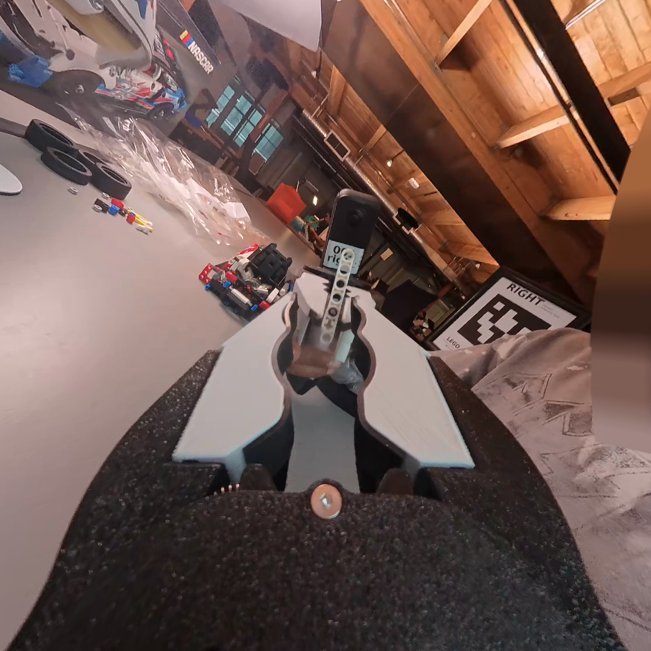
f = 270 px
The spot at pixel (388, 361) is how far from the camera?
9.1 cm

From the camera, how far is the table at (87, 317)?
19.8 cm

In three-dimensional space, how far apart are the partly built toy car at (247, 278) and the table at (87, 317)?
22.6 cm

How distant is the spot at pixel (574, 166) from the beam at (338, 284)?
461.7 cm

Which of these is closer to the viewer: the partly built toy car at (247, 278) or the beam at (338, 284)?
The beam

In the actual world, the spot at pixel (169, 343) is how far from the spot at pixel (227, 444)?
20.6 cm

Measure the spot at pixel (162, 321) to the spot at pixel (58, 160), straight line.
24.0 cm

